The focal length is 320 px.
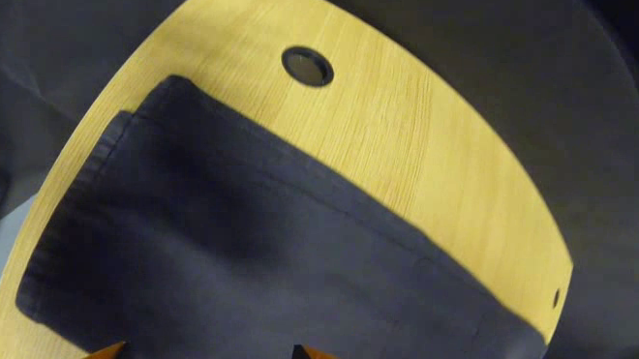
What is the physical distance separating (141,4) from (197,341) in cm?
54.7

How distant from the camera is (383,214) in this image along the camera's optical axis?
1.024 feet

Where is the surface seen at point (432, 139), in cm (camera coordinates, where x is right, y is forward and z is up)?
(15.0, 38.4, 6.1)

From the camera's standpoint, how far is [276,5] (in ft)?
1.067

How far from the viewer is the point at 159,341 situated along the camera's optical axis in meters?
0.173

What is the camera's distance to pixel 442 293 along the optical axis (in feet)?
1.114

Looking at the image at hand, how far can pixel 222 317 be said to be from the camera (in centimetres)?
20.5

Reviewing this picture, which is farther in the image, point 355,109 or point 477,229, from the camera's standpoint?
point 477,229

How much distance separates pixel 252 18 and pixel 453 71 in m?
0.275

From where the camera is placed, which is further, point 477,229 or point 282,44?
point 477,229

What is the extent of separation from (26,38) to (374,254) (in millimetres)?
628

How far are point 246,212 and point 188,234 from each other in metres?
0.051

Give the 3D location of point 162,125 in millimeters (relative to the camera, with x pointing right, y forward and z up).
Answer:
(-120, 219, 53)

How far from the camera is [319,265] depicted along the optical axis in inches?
10.22

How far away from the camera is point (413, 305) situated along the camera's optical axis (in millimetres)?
310

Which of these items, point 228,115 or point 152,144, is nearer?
point 152,144

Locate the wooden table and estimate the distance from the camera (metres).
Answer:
[429,152], 0.375 metres

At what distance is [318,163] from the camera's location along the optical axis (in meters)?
0.286
